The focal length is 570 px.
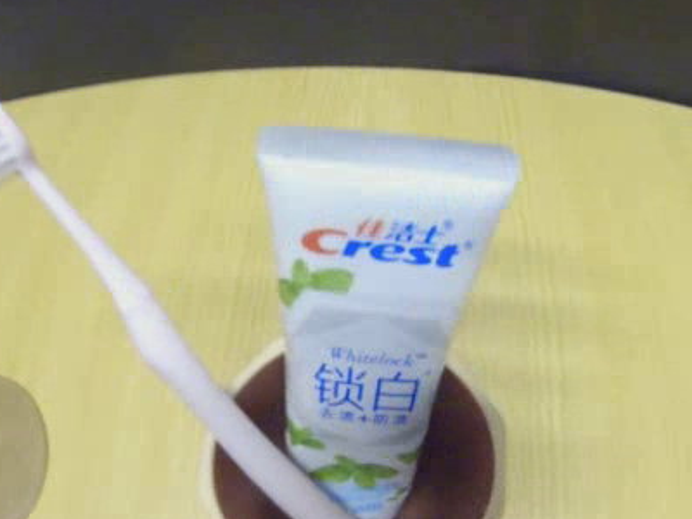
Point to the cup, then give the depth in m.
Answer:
(473, 500), 0.131 m

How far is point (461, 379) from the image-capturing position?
5.38 inches

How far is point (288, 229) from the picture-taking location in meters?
0.106

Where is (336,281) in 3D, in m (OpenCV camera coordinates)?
(-0.002, 0.005, 0.110)

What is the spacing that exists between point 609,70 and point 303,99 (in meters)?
0.216

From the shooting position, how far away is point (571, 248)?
28.5cm

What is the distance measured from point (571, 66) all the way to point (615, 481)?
0.308 m

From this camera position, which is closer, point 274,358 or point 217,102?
point 274,358

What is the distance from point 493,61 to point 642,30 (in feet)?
0.360

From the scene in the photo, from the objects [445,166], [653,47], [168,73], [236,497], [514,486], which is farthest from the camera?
[168,73]

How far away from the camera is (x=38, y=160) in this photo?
34.7cm

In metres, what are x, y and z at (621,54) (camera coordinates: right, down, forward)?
(0.187, -0.173, 0.331)

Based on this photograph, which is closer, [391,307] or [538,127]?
[391,307]

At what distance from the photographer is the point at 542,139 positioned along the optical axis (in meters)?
0.336

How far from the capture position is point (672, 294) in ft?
0.875

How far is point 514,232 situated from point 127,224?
216 mm

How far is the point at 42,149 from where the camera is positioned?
35.4cm

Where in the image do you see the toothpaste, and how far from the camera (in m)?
[378, 310], 0.112 m

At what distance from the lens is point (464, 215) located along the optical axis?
10.0 cm

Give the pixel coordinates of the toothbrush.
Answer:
(161, 336)
